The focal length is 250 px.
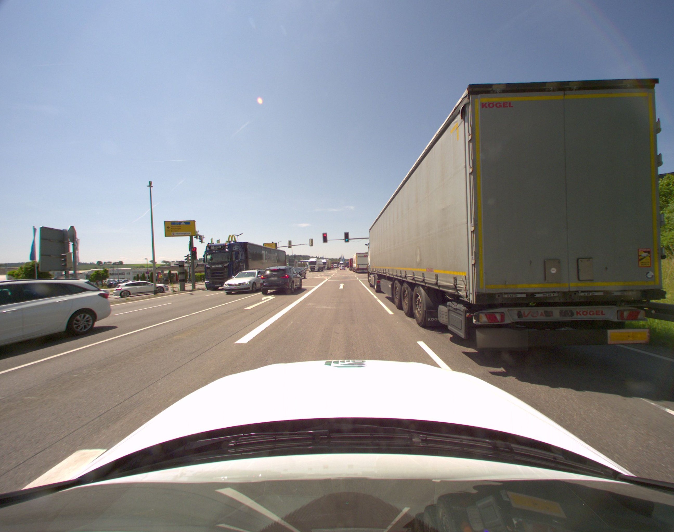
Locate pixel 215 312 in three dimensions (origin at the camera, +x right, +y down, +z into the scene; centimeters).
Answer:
(-438, 164, 874)

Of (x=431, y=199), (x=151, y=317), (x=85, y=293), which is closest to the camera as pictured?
(x=431, y=199)

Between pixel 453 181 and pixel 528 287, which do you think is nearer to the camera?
pixel 528 287

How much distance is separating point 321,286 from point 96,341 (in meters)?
15.3

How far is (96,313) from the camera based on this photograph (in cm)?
677

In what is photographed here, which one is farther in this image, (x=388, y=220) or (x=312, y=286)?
(x=312, y=286)

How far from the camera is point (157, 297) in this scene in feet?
56.3

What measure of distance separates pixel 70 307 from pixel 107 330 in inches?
38.2

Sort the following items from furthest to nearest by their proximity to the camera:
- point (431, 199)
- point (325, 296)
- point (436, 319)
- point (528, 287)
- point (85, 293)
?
point (325, 296), point (85, 293), point (436, 319), point (431, 199), point (528, 287)

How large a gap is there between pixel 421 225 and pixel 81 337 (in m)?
8.42

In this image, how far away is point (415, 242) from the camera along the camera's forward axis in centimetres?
622

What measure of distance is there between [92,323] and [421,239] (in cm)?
878

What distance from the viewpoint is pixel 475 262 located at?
11.0 feet

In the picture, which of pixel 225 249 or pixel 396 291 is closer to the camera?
pixel 396 291

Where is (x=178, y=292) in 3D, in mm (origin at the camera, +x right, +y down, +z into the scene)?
(-12723, 2162, 19662)

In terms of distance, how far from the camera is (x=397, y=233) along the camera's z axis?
317 inches

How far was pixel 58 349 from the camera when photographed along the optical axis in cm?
508

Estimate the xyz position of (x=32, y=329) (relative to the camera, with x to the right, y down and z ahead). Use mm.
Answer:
(-6633, 1383, 5404)

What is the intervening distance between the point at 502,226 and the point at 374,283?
40.0 ft

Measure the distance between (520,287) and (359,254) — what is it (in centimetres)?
4492

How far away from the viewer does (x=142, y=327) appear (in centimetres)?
690

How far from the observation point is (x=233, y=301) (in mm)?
11896

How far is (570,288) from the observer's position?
3.04 m
